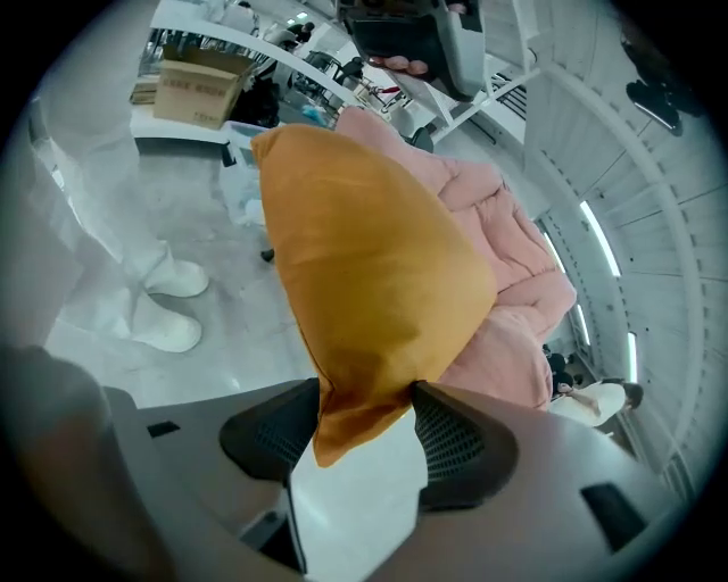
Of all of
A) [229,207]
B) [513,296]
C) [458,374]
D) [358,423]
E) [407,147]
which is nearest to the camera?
[358,423]

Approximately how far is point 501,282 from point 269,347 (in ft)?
2.552

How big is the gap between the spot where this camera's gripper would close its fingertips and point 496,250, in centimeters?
67.7

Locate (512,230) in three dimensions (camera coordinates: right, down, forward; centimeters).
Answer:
(54.1, -24.0, 48.8)

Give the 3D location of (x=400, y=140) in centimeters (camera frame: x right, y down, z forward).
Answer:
(9.3, -39.1, 33.9)

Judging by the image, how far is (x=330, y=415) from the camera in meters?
0.084

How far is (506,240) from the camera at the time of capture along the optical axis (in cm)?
49.8

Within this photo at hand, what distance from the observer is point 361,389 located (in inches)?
3.29

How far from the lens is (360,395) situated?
0.274 feet

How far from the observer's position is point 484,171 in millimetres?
506

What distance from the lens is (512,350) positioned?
0.518ft

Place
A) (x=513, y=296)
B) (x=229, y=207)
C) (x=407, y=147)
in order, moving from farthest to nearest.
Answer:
(x=229, y=207) > (x=513, y=296) > (x=407, y=147)

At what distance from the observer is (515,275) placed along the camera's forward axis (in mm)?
477

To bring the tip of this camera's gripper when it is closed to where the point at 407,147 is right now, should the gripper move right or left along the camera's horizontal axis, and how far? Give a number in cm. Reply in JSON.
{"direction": "right", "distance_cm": 12.3}

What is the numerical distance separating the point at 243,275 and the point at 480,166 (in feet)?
3.244

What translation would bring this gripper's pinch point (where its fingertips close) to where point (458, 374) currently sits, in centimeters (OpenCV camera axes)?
(10.7, 3.0, 5.2)

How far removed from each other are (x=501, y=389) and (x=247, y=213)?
34.85 inches

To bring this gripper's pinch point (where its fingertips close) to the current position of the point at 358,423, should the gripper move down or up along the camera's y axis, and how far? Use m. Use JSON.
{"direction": "down", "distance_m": 0.019}

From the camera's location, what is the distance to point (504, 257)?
0.505 meters

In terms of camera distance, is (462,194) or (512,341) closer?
(512,341)

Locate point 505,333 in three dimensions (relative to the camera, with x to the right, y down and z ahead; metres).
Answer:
(0.185, 0.049, 0.185)

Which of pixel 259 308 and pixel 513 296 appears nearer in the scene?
pixel 513 296

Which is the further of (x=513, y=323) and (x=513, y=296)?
(x=513, y=296)

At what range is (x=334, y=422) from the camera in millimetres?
84

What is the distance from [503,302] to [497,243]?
243 mm

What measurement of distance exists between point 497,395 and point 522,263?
1.928 ft

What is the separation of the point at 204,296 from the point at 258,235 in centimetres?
32.8
